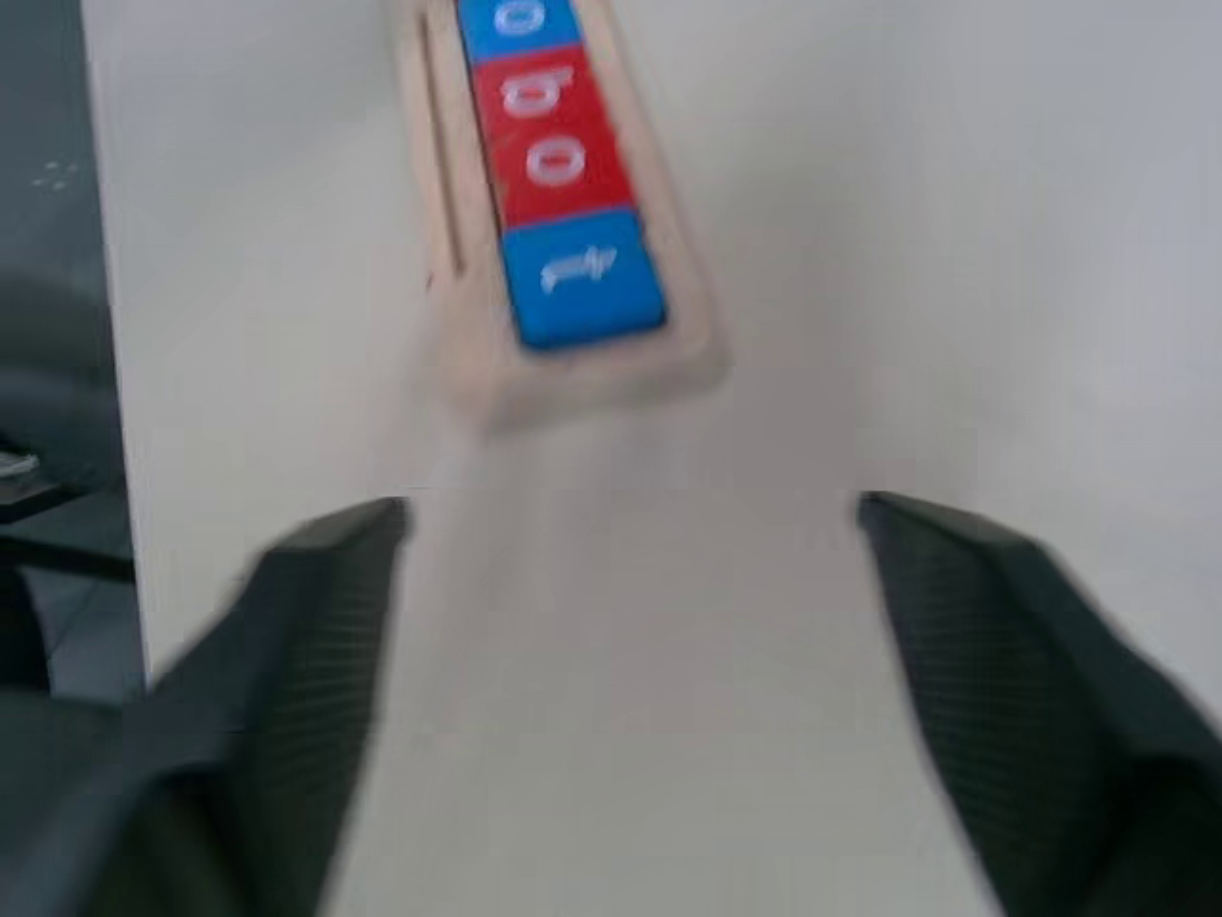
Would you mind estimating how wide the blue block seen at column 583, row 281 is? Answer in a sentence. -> The width across the blue block seen at column 583, row 281 works out to 1.3 in.
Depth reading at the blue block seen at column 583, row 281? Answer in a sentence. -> In camera coordinates, the blue block seen at column 583, row 281 has a depth of 6.7 in.
